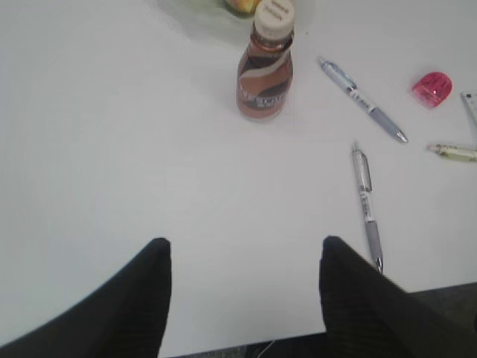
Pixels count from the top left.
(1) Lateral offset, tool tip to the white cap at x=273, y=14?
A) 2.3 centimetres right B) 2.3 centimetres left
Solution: A
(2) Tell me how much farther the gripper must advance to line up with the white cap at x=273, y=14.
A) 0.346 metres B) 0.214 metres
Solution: B
